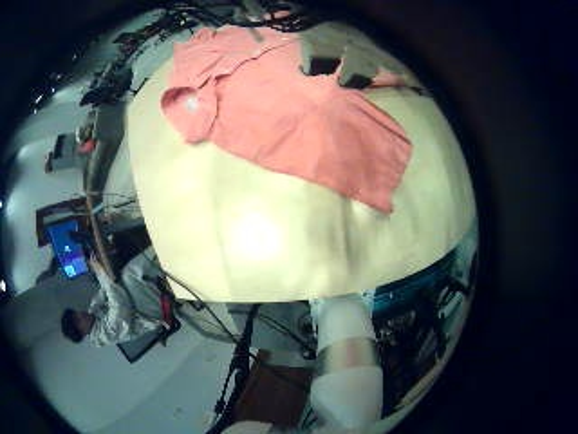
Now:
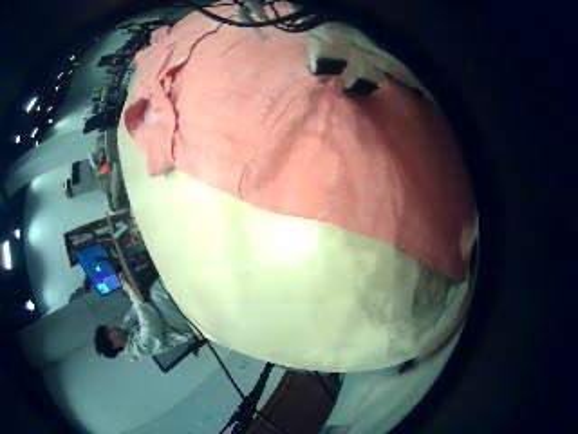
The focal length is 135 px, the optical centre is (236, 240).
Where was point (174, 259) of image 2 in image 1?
[180, 212]
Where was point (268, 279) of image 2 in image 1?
[263, 210]
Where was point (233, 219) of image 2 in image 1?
[247, 174]
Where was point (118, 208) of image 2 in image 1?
[91, 189]
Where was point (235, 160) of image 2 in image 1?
[254, 143]
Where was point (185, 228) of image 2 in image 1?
[203, 182]
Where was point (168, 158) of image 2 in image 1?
[208, 132]
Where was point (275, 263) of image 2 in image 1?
[269, 198]
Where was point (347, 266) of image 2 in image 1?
[307, 197]
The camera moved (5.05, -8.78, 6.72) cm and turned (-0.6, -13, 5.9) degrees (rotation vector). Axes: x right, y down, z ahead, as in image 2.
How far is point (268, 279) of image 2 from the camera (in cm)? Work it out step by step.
Same point in image 1: (263, 210)
Lens distortion: small
Corrected for the turn = (263, 210) rotated by (0.6, 13, -5.9) degrees = (293, 202)
Shift in y = 202 − 279 = -77 px
Pixels from centre = 202 − 240 = -38 px
Depth = (focal length × move down − pixels from centre × move ahead) / shift = (135 × (-8.78) − (-38) × 6.72) / (-77) = (-1185.3 − (-255.36)) / (-77) = -929.94 / (-77) = 12.1 cm
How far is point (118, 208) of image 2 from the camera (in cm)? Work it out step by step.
Same point in image 1: (91, 189)
Lens distortion: too large to triangulate
Estimated depth ≈ 303.0 cm
